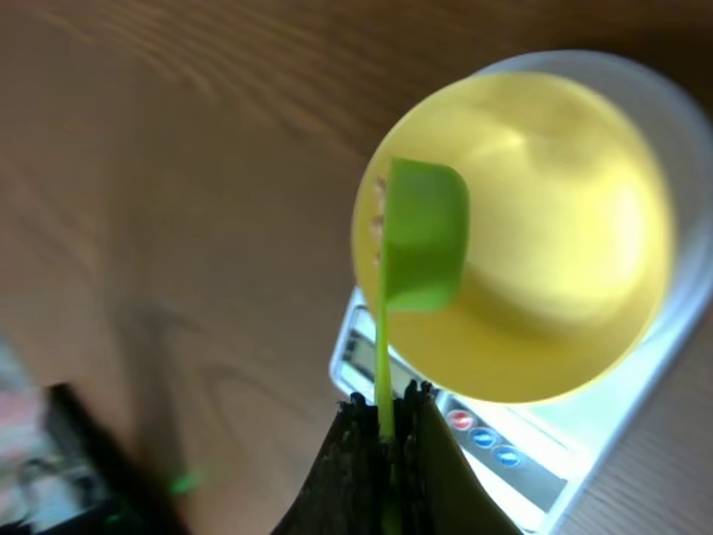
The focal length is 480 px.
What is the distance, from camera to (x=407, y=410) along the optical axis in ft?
0.271

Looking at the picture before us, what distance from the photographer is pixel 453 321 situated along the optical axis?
216mm

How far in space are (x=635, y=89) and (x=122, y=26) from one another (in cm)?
47.0

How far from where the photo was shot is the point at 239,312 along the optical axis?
38.6 cm

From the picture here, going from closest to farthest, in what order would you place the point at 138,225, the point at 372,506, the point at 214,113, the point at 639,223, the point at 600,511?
the point at 372,506 < the point at 639,223 < the point at 600,511 < the point at 214,113 < the point at 138,225

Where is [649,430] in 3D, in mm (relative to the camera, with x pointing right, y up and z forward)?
(136, -75, 216)

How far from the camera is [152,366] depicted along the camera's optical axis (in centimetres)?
46.8

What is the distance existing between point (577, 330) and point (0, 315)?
2.597 ft

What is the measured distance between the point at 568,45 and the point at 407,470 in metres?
0.233

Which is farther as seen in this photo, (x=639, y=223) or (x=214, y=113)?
(x=214, y=113)

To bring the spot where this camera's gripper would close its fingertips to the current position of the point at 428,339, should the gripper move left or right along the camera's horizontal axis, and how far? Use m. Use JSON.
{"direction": "right", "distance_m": 0.028}

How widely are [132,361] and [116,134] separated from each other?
22.7cm

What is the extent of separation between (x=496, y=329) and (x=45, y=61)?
621mm

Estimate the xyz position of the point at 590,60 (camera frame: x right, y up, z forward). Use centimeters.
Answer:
(9.5, 8.4, 19.1)

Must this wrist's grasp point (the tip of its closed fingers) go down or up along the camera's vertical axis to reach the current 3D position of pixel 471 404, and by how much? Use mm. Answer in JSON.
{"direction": "down", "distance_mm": 37}

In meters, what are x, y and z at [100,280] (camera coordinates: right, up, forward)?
(-0.272, -0.013, 0.519)

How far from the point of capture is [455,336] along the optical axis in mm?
210

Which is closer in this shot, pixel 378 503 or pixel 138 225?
pixel 378 503

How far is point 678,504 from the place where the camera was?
21.1 cm

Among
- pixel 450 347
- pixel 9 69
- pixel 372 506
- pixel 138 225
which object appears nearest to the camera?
pixel 372 506

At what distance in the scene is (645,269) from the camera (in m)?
0.166

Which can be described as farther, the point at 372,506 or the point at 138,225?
the point at 138,225

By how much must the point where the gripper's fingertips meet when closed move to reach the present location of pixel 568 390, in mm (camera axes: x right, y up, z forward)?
(68, -7, 64)

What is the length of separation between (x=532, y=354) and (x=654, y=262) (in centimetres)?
6.3

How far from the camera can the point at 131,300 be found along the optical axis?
1.587 ft

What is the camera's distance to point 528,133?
0.197m

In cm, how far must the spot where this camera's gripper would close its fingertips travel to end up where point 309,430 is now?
26.7
